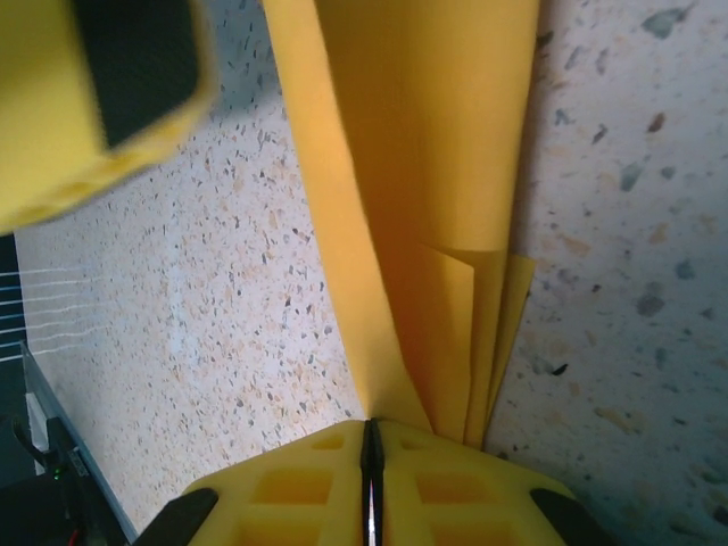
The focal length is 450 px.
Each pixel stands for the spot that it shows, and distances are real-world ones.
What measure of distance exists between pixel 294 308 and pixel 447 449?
58mm

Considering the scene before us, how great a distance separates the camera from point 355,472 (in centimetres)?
6.7

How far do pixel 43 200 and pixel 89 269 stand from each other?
0.740ft

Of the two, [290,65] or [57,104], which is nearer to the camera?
[57,104]

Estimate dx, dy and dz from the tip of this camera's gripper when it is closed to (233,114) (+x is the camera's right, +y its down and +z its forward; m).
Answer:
(-0.039, -0.082, 0.035)

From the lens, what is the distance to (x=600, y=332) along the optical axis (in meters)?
0.06

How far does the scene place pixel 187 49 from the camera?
0.204 feet

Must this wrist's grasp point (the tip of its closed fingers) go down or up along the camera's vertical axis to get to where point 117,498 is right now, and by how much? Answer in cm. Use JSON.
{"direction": "down", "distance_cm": 11.2}

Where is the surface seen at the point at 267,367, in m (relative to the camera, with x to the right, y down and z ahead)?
(-0.029, 0.027, 0.131)

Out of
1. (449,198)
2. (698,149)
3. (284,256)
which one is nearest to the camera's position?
(698,149)

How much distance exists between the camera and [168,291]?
18.0 centimetres

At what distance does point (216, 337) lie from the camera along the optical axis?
0.15m

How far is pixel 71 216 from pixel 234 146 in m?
0.23

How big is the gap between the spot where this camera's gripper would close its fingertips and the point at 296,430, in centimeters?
3.8

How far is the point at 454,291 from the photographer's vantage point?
0.07 m

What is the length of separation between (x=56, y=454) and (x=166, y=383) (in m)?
0.29

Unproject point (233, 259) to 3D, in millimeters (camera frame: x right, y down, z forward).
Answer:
(-41, -5, 138)

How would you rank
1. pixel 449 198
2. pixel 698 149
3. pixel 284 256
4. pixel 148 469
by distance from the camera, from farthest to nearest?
pixel 148 469, pixel 284 256, pixel 449 198, pixel 698 149

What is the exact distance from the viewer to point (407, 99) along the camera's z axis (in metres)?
0.07

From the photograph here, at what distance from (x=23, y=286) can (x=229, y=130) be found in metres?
0.52

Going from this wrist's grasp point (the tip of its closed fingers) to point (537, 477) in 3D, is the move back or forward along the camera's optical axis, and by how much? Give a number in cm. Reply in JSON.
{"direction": "back", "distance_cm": 2.8}

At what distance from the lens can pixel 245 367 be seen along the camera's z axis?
0.14m

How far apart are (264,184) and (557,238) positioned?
80mm

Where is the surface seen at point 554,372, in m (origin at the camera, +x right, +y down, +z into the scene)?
(0.029, 0.015, 0.069)

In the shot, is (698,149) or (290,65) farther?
(290,65)

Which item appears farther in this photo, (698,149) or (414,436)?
(414,436)

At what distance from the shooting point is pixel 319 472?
69 millimetres
